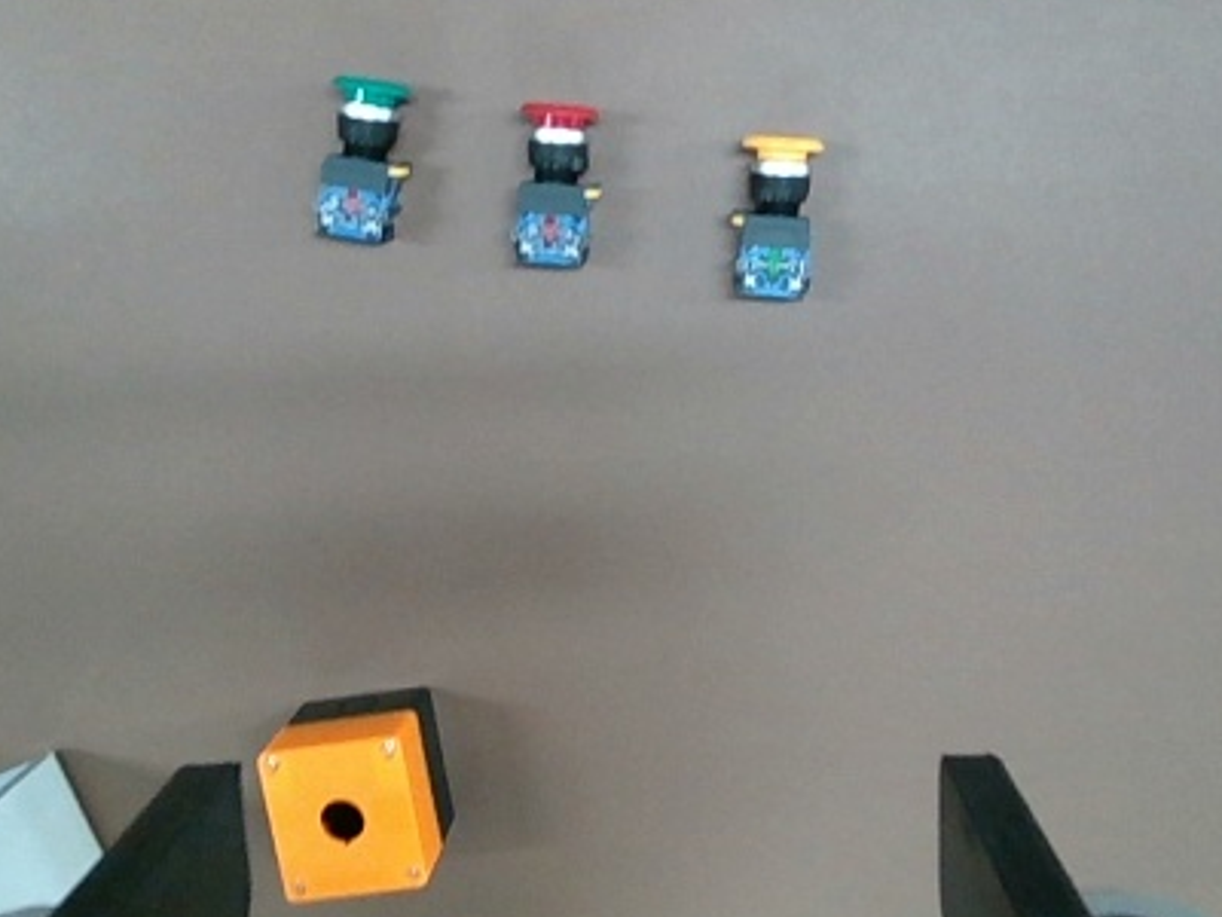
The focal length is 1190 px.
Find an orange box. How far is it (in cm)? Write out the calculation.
Position in the image: (349, 796)
Edges: (341, 705), (366, 895)
Size in pixels = sqrt((366 - 341)^2 + (895 - 705)^2) = 192 px
Physical size: about 9.2 cm
Distance from the camera = focal length * physical size / size in pixels = 1190 * 9.2 / 192 = 57.0 cm
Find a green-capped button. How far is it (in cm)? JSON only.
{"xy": [365, 160], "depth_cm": 56.6}
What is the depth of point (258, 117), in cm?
59.3
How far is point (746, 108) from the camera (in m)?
0.581
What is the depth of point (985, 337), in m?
0.589
